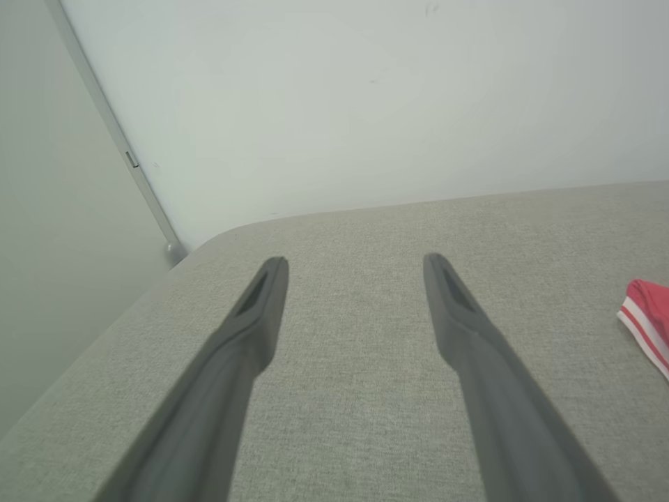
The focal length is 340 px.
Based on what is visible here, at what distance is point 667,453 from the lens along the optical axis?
0.501 feet

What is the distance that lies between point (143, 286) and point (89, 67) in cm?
46.7

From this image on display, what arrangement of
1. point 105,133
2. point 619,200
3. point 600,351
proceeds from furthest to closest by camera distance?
point 105,133 → point 619,200 → point 600,351

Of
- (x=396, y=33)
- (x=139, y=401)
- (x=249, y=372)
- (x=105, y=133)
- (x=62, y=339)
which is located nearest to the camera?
(x=249, y=372)

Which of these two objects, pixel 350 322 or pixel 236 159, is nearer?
pixel 350 322

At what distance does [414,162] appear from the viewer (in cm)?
63.4

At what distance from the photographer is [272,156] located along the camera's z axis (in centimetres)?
71.3

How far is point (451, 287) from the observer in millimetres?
88

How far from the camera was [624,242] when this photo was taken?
0.28 metres

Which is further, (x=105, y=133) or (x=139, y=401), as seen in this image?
(x=105, y=133)

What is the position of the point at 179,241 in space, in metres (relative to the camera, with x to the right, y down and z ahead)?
(-0.393, -0.026, 0.922)

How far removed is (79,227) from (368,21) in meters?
0.66

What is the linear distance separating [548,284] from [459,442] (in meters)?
0.15

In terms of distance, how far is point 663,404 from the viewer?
0.17m

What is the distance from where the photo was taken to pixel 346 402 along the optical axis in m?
0.23

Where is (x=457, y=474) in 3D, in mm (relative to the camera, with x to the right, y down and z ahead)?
(67, 122, 180)

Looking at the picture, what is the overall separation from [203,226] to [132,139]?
0.789ft

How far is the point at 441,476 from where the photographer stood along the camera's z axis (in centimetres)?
18.1

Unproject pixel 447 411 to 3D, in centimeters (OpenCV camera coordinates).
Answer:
(7.0, 10.0, 20.6)

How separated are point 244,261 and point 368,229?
0.16 meters

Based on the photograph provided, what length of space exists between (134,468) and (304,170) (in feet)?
2.25

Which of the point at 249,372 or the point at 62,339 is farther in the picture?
the point at 62,339

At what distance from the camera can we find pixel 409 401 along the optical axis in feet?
0.72
